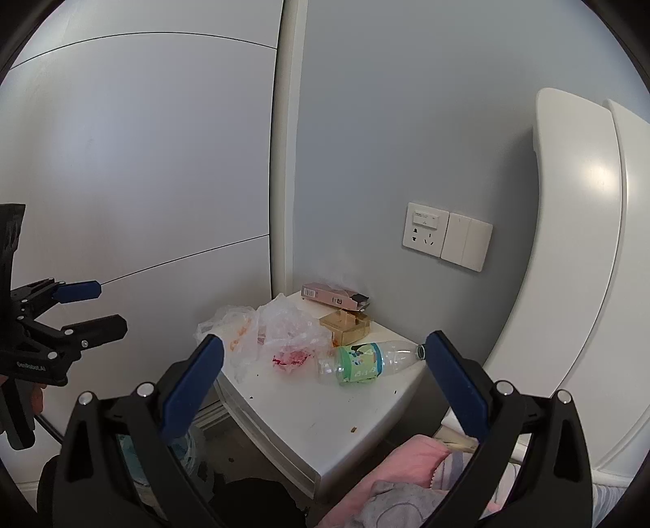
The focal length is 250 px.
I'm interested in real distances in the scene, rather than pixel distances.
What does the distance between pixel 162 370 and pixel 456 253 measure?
76.9 cm

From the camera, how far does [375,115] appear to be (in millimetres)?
426

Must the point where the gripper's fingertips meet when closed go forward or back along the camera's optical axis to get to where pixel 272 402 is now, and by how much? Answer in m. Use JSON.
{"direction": "forward", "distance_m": 0.225}

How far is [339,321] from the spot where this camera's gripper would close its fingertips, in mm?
383

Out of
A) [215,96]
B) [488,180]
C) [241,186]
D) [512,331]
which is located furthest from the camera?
[241,186]

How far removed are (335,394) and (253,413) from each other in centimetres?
13.9

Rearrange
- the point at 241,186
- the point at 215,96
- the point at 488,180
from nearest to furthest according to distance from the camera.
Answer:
the point at 488,180, the point at 215,96, the point at 241,186

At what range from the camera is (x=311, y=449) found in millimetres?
283

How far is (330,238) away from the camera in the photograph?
24.20 inches

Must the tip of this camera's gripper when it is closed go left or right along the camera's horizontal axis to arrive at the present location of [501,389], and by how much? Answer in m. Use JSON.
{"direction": "right", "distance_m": 0.058}

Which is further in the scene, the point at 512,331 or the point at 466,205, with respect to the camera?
the point at 466,205

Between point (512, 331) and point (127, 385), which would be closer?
point (512, 331)

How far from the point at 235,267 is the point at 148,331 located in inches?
11.72

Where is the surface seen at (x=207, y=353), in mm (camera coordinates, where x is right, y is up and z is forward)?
(-44, -30, 87)

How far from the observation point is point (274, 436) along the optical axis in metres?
0.32

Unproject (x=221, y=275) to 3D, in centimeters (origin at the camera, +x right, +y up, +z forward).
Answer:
(-26.1, 0.4, 62.8)

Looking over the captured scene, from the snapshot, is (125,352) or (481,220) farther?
(125,352)

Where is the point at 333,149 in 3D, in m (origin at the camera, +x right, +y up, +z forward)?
(0.032, 0.296, 0.524)

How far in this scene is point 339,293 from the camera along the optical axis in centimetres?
58.2

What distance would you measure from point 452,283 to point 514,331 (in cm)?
22.0

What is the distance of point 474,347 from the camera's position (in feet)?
1.38

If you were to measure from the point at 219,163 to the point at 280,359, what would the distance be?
45.7 cm

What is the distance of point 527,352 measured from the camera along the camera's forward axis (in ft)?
0.68

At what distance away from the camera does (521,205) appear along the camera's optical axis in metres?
0.30

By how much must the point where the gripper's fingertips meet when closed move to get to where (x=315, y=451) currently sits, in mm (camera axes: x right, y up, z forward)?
(-7, -203, 152)

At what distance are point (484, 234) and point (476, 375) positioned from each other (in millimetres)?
380

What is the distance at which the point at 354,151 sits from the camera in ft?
1.61
